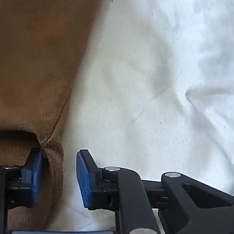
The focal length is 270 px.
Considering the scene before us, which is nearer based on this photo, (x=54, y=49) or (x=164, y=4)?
(x=54, y=49)

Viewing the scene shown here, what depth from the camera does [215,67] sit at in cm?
21.5

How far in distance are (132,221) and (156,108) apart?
12.8cm

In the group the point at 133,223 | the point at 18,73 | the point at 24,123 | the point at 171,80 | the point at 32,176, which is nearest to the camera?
the point at 133,223

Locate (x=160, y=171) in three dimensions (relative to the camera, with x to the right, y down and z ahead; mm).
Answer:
(28, 33, 168)

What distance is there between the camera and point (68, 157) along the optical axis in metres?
0.17

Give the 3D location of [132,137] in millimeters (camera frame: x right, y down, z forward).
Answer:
(10, 13, 178)

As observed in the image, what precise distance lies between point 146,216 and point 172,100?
13.4cm

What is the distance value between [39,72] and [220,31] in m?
0.16

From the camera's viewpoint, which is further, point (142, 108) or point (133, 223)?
point (142, 108)

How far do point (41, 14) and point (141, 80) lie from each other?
0.321 ft

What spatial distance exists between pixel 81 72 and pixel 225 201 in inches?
5.63

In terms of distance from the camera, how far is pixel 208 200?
83 mm

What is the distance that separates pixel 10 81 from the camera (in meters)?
0.17

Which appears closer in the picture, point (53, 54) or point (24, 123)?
point (24, 123)

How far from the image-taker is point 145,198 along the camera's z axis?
0.265ft

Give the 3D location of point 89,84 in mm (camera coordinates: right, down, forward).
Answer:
(-19, -23, 192)

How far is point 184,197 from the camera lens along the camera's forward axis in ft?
0.27

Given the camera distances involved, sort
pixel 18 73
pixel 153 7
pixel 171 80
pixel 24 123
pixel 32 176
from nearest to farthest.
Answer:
pixel 32 176, pixel 24 123, pixel 18 73, pixel 171 80, pixel 153 7

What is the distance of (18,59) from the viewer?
187mm

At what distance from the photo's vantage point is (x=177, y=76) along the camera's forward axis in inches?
8.14

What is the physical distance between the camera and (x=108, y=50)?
209mm

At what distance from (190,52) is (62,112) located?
117mm
